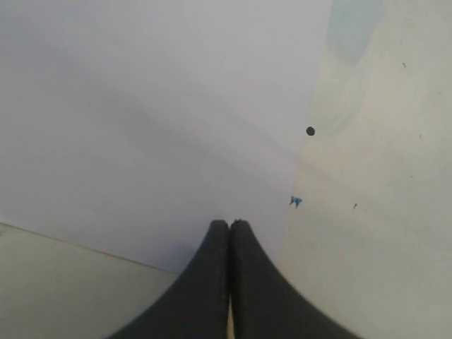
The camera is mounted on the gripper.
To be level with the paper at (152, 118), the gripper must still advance 2.6 cm.
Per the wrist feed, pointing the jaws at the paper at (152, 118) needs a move up.
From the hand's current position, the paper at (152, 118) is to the left.
